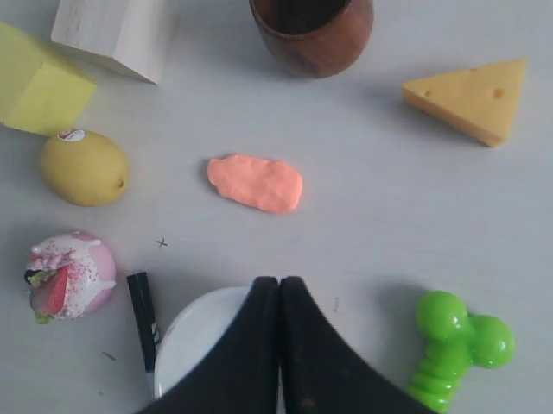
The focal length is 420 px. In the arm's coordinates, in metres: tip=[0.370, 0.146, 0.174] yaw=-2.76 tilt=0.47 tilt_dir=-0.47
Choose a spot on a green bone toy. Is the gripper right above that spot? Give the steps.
Green bone toy: at (463, 341)
Going straight down, the gripper lands at: (357, 235)
Gap right in the image ≈ 0.068 m
Gap up in the image ≈ -0.057 m
Image right, in the arm's axes = (cos(yaw), sin(yaw)) = (cos(-2.76), sin(-2.76)) = (-0.928, -0.372)
Image up, in the arm's axes = (-sin(yaw), cos(yaw)) = (0.372, -0.928)
Move = gap right × image right + gap up × image up = 0.068 × (-0.928, -0.372) + (-0.057) × (0.372, -0.928) = (-0.084, 0.028) m
Target = tip + move = (0.370, 0.146) + (-0.084, 0.028) = (0.286, 0.174) m
Length of the move = √((-0.084)² + 0.028²) = 0.089 m
Lined up (within 0.02 m)? 0.089 ≥ 0.02, so no
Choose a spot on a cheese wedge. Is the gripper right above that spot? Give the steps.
Cheese wedge: at (475, 99)
Going straight down, the gripper lands at: (357, 235)
Gap right in the image ≈ 0.071 m
Gap up in the image ≈ 0.089 m
Image right, in the arm's axes = (cos(yaw), sin(yaw)) = (cos(-2.76), sin(-2.76)) = (-0.928, -0.372)
Image up, in the arm's axes = (-sin(yaw), cos(yaw)) = (0.372, -0.928)
Move = gap right × image right + gap up × image up = 0.071 × (-0.928, -0.372) + 0.089 × (0.372, -0.928) = (-0.033, -0.109) m
Target = tip + move = (0.370, 0.146) + (-0.033, -0.109) = (0.337, 0.037) m
Length of the move = √((-0.033)² + (-0.109)²) = 0.114 m
Lined up (within 0.02 m)? 0.114 ≥ 0.02, so no
